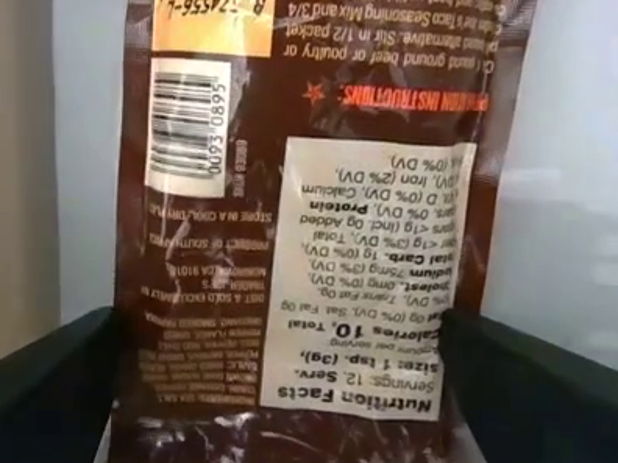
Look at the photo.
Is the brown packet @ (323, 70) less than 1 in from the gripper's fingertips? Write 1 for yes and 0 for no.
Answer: 0
